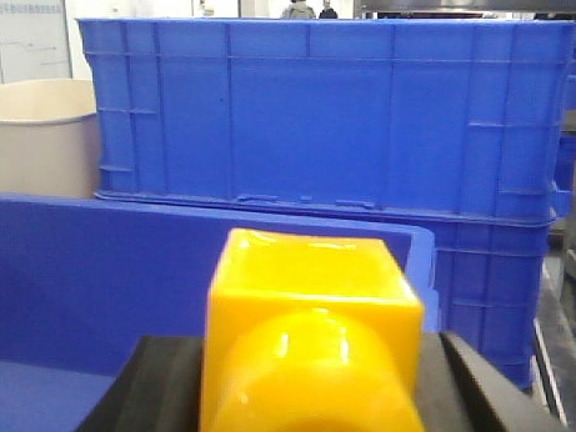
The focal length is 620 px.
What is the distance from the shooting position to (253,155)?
0.56 meters

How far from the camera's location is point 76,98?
3.167 ft

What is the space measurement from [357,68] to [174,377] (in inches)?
17.69

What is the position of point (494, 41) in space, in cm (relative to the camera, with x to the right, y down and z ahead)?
(16.1, -13.6, 48.4)

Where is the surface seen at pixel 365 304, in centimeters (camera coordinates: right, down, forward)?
(1.1, 1.3, 9.0)

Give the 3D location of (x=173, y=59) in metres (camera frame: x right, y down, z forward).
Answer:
(-0.102, -0.139, 0.549)

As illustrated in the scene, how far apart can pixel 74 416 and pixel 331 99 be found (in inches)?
13.58

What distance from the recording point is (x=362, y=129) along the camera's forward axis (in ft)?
1.74

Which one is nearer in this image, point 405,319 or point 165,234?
point 405,319

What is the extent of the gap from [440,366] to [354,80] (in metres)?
0.44

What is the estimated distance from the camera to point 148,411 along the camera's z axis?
0.09 metres

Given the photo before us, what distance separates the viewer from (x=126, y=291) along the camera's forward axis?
1.811 feet

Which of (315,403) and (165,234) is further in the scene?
(165,234)

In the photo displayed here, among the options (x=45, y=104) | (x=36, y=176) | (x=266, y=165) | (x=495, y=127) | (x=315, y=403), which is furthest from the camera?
(x=45, y=104)

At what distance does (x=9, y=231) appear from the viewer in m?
0.57

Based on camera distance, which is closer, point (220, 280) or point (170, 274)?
point (220, 280)

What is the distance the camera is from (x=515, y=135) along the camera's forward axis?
50.3 cm

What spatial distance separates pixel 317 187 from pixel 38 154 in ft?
0.89

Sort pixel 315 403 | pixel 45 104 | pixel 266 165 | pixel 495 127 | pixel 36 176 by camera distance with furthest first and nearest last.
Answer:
pixel 45 104 > pixel 36 176 > pixel 266 165 > pixel 495 127 > pixel 315 403

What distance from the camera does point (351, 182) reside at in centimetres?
54.6

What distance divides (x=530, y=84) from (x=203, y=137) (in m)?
0.28

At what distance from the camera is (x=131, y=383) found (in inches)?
3.80

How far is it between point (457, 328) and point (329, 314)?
0.51 m
